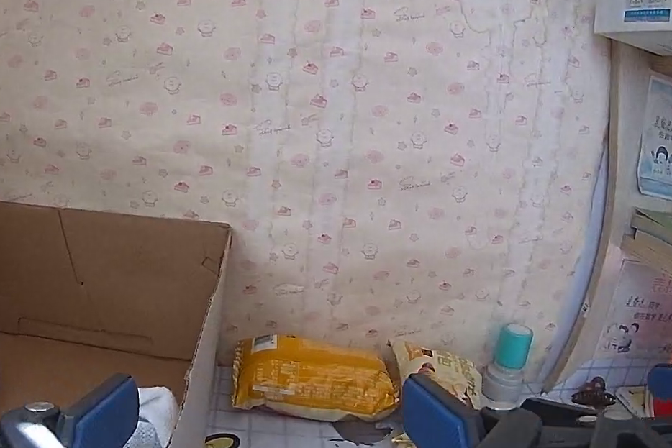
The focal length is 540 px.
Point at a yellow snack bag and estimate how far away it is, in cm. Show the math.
Location: (293, 375)
Edge pixels: (310, 418), (322, 342)
Span in the image = √((322 - 310)² + (418 - 342)²) = 77 px
True span ≈ 5.5 cm
Depth = focal length × true span / span in the image = 540 × 5.5 / 77 = 38.6 cm
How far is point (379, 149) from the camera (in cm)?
36.6
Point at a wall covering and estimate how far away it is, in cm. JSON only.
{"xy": [221, 44], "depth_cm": 34.1}
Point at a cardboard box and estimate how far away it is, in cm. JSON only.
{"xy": [78, 298], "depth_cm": 39.5}
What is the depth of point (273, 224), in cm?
38.6
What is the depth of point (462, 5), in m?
0.33
